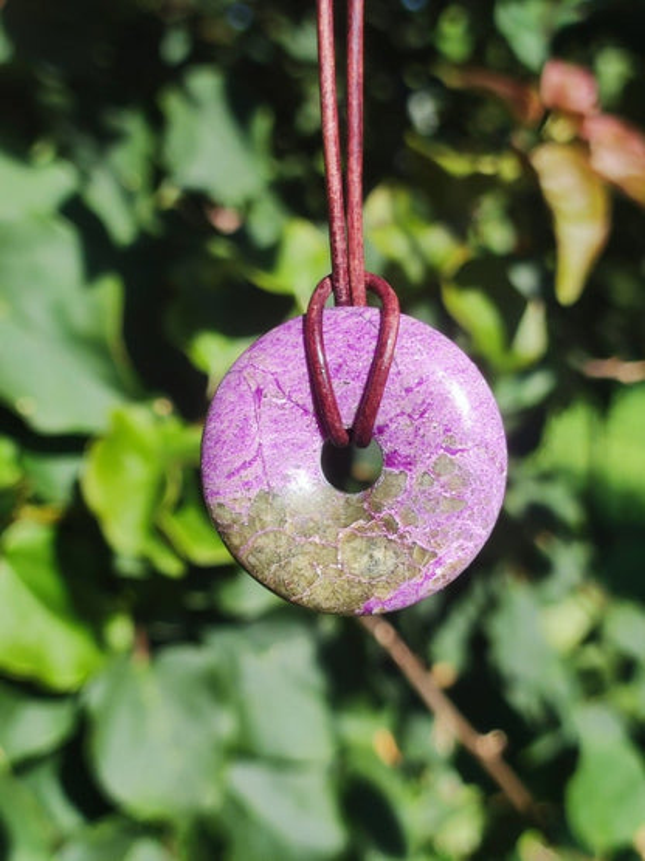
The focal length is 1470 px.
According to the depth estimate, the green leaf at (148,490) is 0.334 m from the camera.
